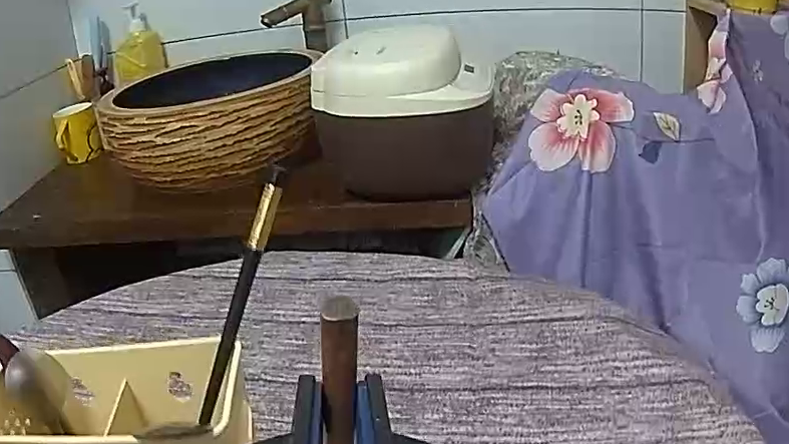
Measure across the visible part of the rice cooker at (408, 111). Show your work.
Real size ~ 22.4 cm
Opposite edges: (314, 116), (492, 108)
Size in the image = sqrt((492 - 314)**2 + (116 - 108)**2) = 178 px
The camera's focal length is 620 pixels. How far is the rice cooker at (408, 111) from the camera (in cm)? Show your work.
Depth = focal length * real size / size in the image = 620 * 22.4 / 178 = 78.0 cm
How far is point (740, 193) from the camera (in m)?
0.74
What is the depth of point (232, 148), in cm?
86.0
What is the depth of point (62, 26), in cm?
117.7
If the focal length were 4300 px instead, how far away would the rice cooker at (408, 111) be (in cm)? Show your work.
Depth = focal length * real size / size in the image = 4300 * 22.4 / 178 = 541.1 cm
